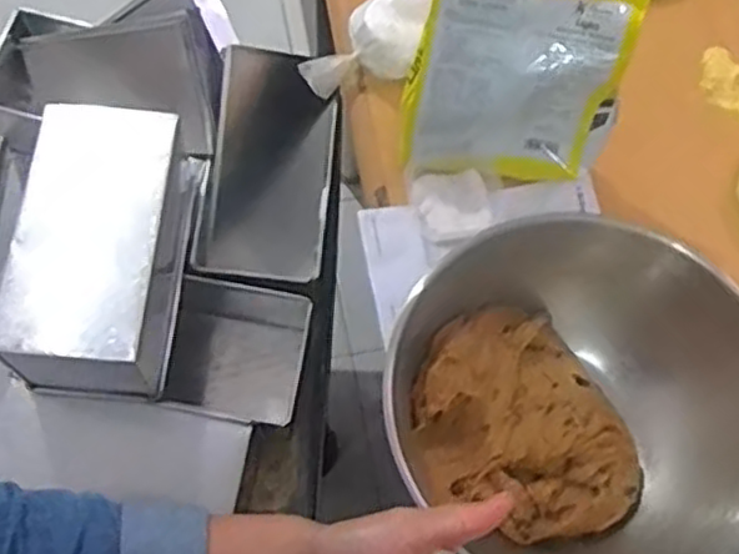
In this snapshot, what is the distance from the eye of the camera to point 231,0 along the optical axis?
1.748 metres

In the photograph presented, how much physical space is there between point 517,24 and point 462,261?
0.186 meters

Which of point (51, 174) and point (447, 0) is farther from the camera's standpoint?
point (51, 174)

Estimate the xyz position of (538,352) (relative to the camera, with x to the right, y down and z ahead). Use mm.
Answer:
(129, 58, 624)

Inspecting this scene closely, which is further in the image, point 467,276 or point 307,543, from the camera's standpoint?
point 467,276

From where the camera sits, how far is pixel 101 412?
748 millimetres

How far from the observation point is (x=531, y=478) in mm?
586

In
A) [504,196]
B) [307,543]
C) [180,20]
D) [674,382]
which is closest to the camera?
[307,543]

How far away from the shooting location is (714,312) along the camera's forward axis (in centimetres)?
55.1

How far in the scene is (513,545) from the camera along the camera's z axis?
1.909 feet

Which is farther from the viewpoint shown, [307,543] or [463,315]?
[463,315]

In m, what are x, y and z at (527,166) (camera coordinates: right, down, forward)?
(0.137, -0.097, 0.706)

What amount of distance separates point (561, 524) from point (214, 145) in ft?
1.648

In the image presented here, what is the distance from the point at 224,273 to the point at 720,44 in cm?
53.5

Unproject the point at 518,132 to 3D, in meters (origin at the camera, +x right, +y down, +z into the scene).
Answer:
(0.127, -0.123, 0.690)

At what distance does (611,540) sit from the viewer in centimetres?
58.8

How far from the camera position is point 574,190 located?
707mm

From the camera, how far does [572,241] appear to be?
22.99 inches

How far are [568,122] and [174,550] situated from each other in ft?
1.543

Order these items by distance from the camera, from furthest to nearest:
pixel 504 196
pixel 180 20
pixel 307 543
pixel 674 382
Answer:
pixel 180 20 → pixel 504 196 → pixel 674 382 → pixel 307 543

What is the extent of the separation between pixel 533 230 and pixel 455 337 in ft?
0.320

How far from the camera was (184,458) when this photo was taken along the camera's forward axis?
747 mm

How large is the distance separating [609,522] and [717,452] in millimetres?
89
